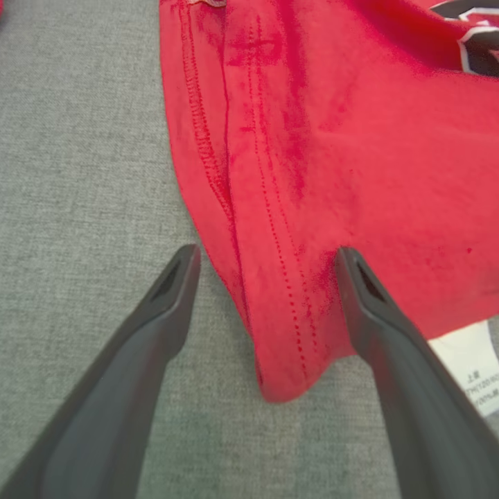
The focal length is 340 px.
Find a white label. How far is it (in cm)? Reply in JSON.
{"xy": [476, 374], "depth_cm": 11.7}
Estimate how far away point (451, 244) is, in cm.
12.0
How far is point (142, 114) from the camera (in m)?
0.15
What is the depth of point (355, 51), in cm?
16.4
